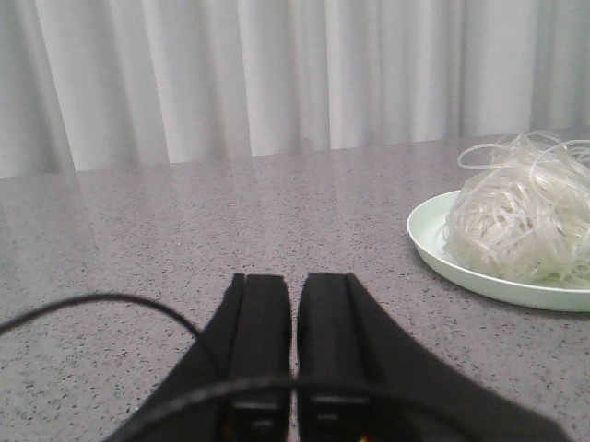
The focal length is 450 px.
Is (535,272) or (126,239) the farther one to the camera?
(126,239)

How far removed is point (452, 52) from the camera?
679 mm

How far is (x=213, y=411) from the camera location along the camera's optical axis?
0.067 metres

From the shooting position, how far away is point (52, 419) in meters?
0.229

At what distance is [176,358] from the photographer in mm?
263

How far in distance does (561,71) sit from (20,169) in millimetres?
862

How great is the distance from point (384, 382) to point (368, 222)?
14.07 inches

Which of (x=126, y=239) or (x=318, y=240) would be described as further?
(x=126, y=239)

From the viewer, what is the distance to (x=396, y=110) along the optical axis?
2.334ft

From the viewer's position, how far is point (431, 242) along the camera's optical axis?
1.190 feet

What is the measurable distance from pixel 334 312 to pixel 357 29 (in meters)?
0.637

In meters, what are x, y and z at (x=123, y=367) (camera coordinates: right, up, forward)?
(-0.099, -0.096, 0.262)

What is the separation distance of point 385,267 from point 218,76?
1.605 feet

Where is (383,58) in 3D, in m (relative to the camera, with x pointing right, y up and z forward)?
(0.135, 0.218, 0.696)

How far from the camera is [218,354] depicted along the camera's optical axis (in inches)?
3.11

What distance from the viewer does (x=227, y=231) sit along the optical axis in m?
0.438

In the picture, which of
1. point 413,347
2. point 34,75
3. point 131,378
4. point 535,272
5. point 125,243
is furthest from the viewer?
point 34,75

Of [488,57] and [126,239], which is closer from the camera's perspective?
[126,239]

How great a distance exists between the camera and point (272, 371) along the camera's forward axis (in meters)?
0.078

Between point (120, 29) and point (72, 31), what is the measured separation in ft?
0.223

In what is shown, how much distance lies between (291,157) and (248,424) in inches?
24.39

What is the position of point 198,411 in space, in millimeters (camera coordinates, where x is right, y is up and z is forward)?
(-14, -31, 68)

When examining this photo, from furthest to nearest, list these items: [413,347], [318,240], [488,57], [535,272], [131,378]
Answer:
[488,57] > [318,240] > [535,272] > [131,378] > [413,347]
